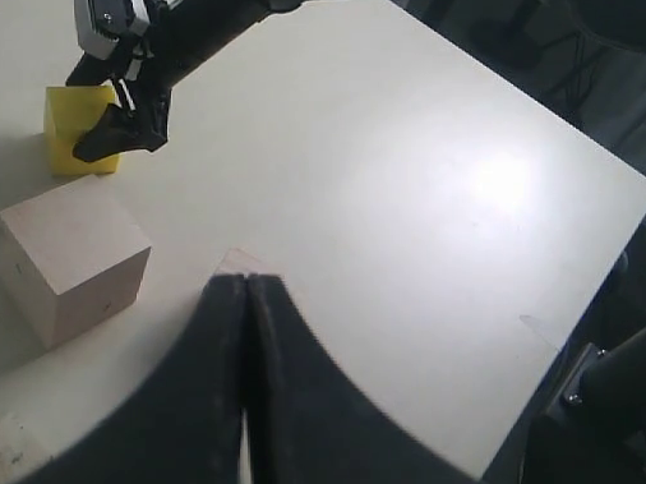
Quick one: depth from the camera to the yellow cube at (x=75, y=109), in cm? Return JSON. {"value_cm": 55.7}
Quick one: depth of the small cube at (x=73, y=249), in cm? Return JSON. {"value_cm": 43.2}
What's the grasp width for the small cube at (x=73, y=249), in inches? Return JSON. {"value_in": 4.2}
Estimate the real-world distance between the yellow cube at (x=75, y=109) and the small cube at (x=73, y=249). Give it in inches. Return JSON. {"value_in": 6.6}
